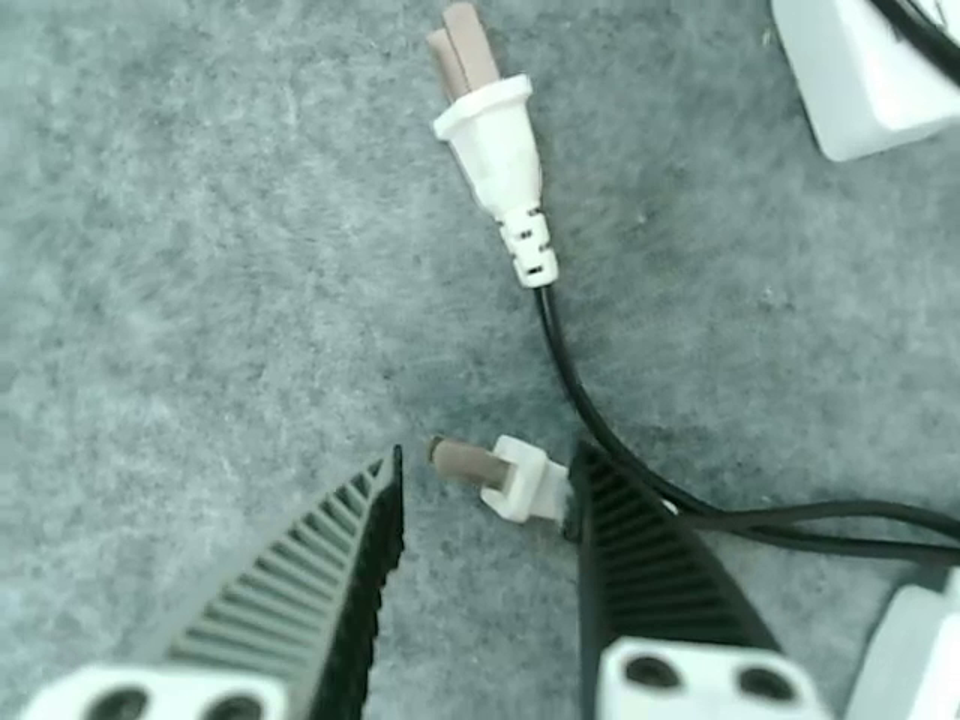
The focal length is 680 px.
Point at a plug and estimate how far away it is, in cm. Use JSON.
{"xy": [485, 126], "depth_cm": 11.2}
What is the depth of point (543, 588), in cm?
13.7
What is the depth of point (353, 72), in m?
0.12
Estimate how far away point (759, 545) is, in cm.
13.9
